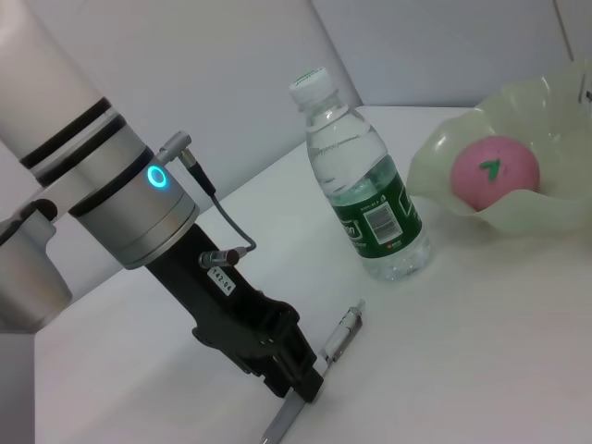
Input: I need the width of the bottle. (in millimetres) Tell me briefly.
Output: It's about 58mm across.
Input: Estimate the distance between the camera and the pen. (in millimetres) Tell me briefly.
Output: Around 420mm.
Input: how big is the bottle lengthwise
(in millimetres) Tell me briefly.
Output: around 177mm
